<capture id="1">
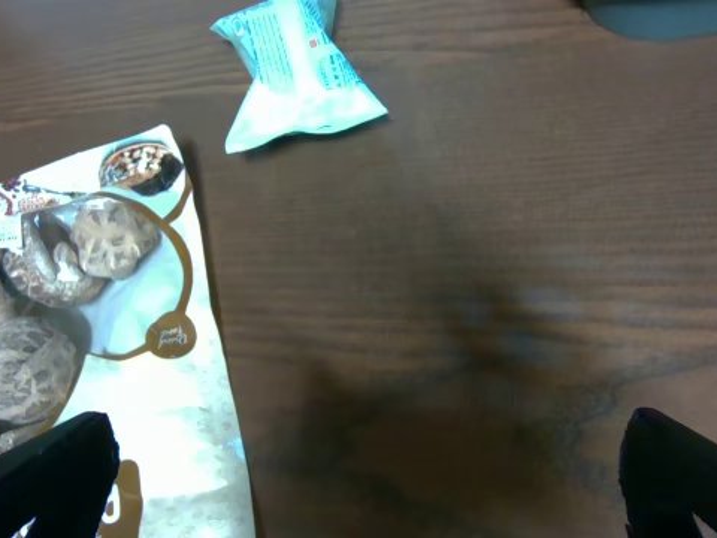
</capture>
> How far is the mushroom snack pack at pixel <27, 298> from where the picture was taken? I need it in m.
0.220
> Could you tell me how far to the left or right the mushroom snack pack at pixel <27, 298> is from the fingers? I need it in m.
left by 0.144
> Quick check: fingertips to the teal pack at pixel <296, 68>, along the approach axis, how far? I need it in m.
0.208
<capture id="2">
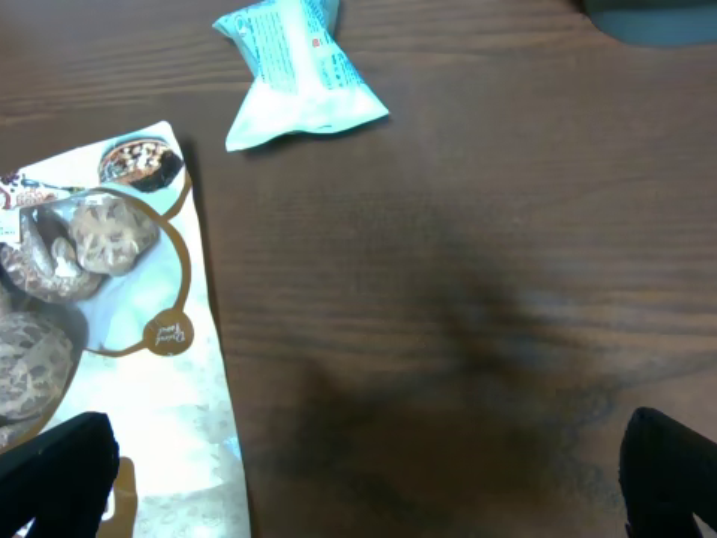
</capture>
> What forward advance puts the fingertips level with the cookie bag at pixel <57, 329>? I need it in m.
0.114
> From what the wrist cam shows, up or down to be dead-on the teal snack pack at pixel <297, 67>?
up
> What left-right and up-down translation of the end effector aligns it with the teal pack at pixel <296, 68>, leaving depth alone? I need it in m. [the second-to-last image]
left by 0.025; up by 0.055
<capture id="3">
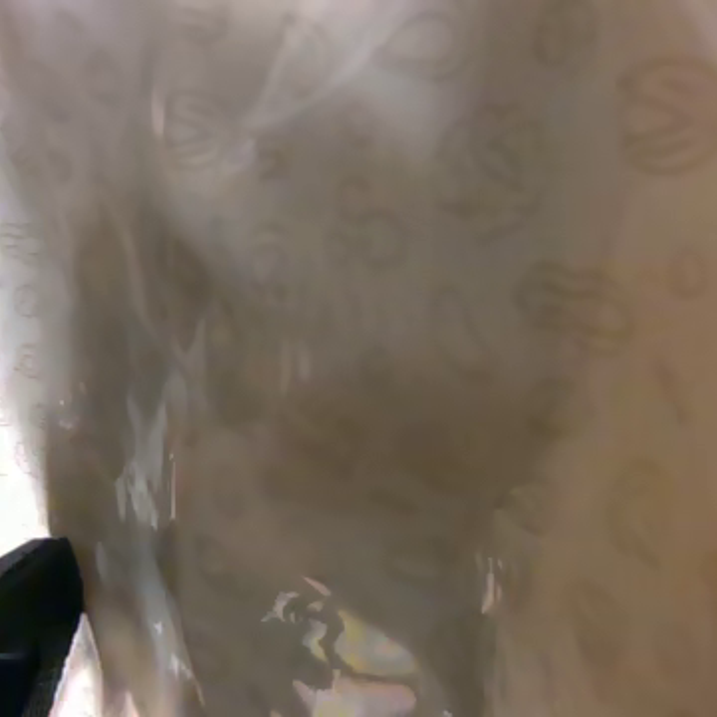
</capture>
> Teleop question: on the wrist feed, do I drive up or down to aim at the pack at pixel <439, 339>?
up
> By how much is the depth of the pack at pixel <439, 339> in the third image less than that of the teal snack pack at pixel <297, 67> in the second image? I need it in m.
0.169
